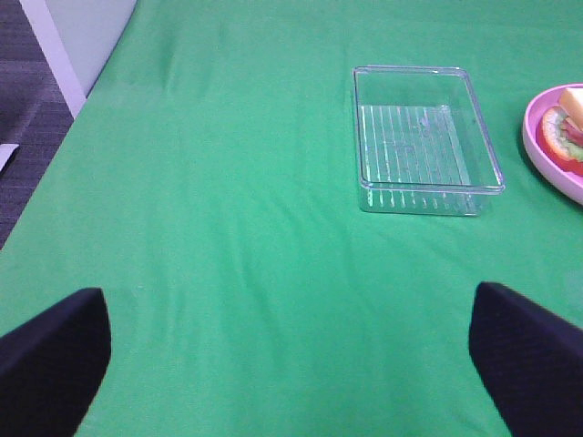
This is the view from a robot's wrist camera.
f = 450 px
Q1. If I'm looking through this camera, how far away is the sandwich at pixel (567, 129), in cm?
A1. 49.3 cm

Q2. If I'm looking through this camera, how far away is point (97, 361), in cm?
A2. 11.3 cm

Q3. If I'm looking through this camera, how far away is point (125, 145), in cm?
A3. 51.9 cm

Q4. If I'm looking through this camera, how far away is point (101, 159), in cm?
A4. 50.4 cm

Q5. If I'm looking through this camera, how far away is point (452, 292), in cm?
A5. 40.2 cm

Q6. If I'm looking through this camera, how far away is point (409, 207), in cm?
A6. 46.2 cm

